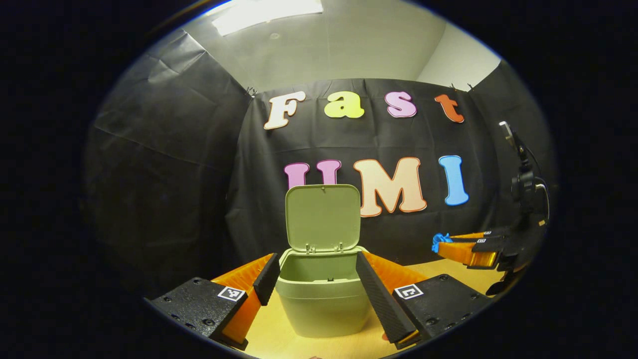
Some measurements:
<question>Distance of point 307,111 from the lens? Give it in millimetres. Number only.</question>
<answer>836</answer>
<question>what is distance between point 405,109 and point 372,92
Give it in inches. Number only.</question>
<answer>9.3</answer>
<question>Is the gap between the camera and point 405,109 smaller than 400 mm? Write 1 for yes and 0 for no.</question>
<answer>0</answer>
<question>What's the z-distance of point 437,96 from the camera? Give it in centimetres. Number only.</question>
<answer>67.4</answer>
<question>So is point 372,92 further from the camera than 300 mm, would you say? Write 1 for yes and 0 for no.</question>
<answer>1</answer>
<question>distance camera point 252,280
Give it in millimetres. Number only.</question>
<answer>89</answer>
